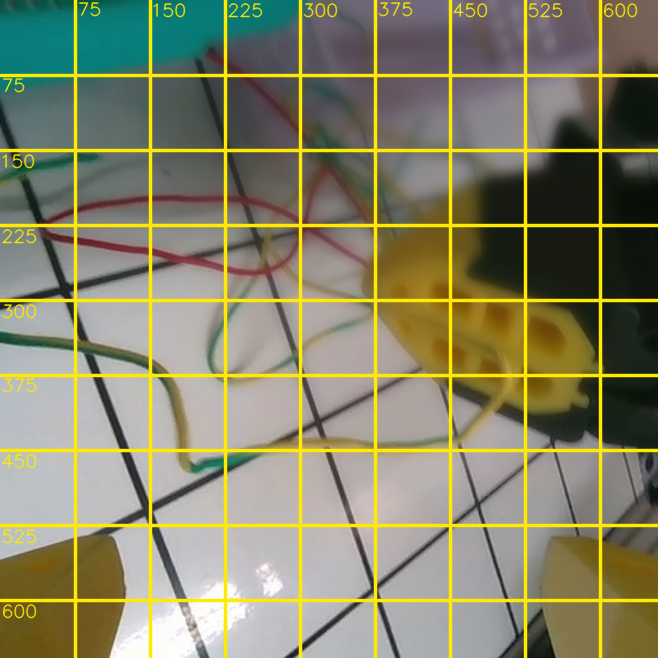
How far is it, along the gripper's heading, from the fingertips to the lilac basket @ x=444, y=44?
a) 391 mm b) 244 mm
a
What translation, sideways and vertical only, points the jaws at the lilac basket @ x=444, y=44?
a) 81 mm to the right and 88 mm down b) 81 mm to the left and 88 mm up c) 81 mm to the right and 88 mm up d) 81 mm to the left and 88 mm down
c
